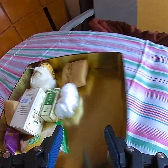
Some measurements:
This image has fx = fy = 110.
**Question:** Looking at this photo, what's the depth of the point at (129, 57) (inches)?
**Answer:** It's 11.3 inches away.

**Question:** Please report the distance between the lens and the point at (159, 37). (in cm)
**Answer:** 31.2 centimetres, roughly.

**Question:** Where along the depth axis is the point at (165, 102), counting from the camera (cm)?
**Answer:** About 18.1 centimetres from the camera.

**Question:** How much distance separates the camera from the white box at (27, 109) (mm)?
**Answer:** 188 millimetres.

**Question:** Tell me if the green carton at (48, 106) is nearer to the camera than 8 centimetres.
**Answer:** no

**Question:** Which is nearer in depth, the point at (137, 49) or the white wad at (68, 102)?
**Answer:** Looks like the white wad at (68, 102).

